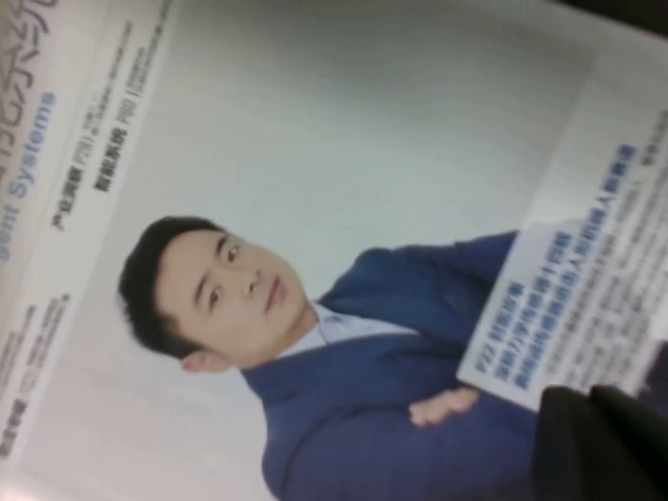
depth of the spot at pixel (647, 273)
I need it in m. The camera sees the spot at pixel (647, 273) at a depth of 0.193 meters.
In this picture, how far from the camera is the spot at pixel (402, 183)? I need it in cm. The range from the camera to the spot at pixel (402, 183) is 20.3 centimeters.
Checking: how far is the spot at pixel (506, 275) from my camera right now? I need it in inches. The estimated depth of the spot at pixel (506, 275) from the camera is 7.9 inches.
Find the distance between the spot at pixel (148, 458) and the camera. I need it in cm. Relative to the camera, the spot at pixel (148, 458) sits at a depth of 22.2 centimeters.
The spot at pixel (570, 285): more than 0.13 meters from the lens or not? Yes
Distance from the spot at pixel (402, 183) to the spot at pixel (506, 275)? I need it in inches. The vector from the spot at pixel (506, 275) to the spot at pixel (402, 183) has a length of 1.7 inches.
